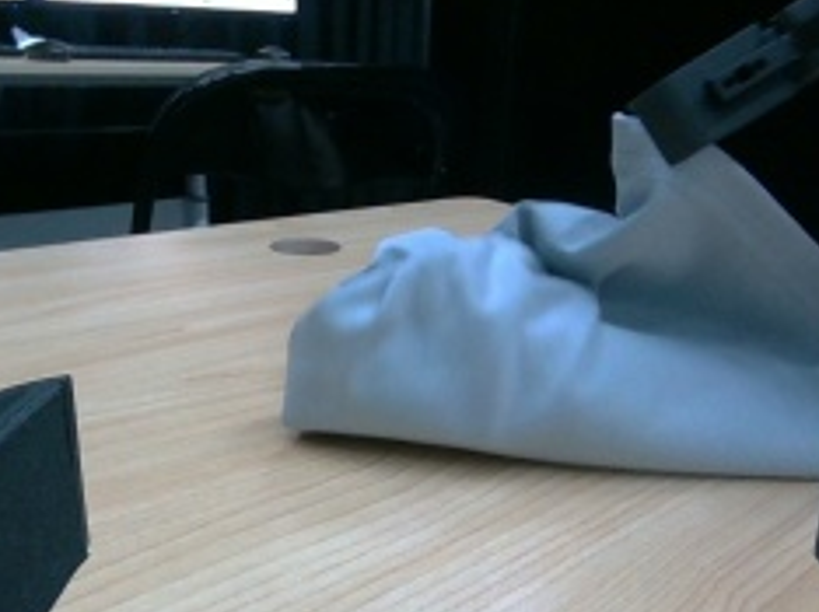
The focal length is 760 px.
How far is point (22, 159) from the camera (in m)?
1.596
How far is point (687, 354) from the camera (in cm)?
26.4
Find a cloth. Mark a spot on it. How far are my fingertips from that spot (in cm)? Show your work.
Where the fingertips would meet: pixel (440, 386), depth: about 11.2 cm
Cloth: pixel (645, 333), depth: about 27.0 cm
Forward = object depth - fingertip depth = 27.0 - 11.2 = 15.8 cm
Right of the fingertips: about 8.9 cm
Down from the fingertips: about -0.9 cm
Distance = sqrt(forward^2 + right^2 + down^2) = sqrt(15.8^2 + 8.9^2 + (-0.9)^2) = 18.2 cm
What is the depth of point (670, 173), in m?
0.251
